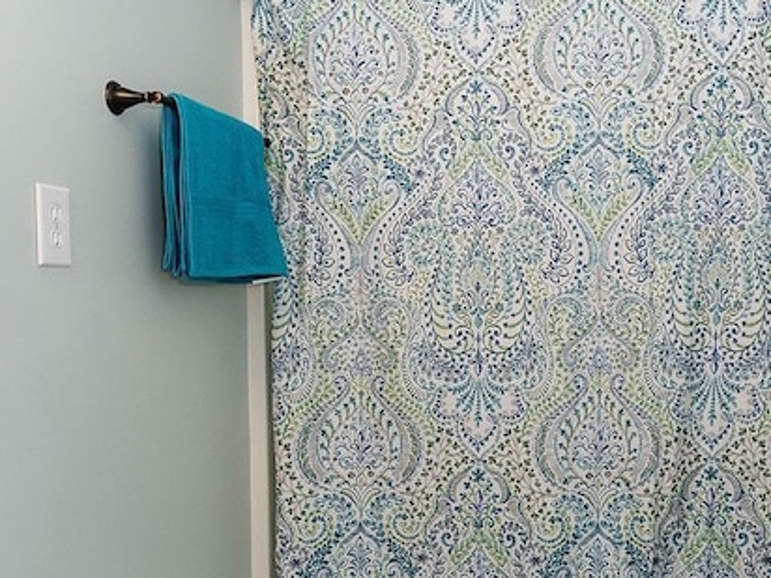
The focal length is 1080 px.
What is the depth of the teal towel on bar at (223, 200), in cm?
203.1
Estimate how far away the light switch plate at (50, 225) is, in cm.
163.5
